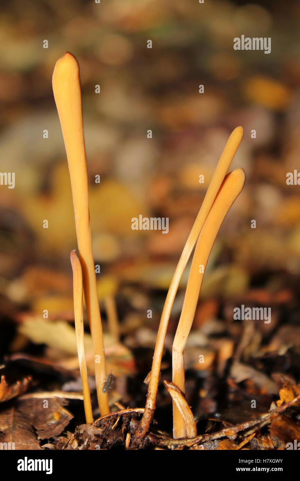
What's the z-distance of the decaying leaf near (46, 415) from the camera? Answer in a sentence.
Seen from the camera, the decaying leaf near (46, 415) lies at a depth of 17.7 cm.
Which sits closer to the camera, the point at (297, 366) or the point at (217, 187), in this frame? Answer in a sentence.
Looking at the point at (297, 366) and the point at (217, 187), what sits nearer the lens is the point at (217, 187).
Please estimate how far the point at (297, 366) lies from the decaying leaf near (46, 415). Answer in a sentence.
The vector from the point at (297, 366) to the decaying leaf near (46, 415) has a length of 8.5 cm.
